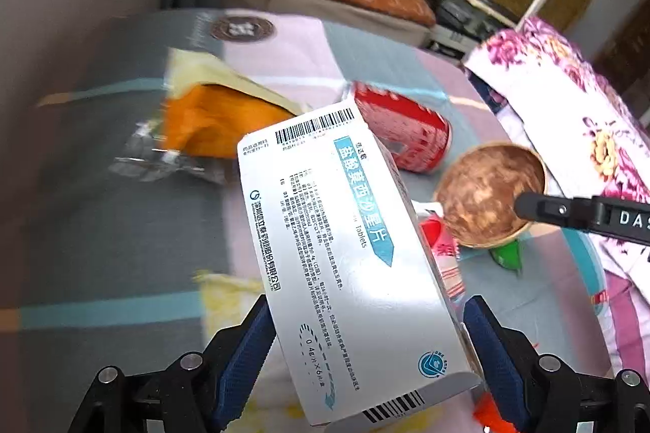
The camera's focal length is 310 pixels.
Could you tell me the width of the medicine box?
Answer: Roughly 2.1 inches.
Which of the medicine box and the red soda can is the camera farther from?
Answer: The red soda can lies farther out.
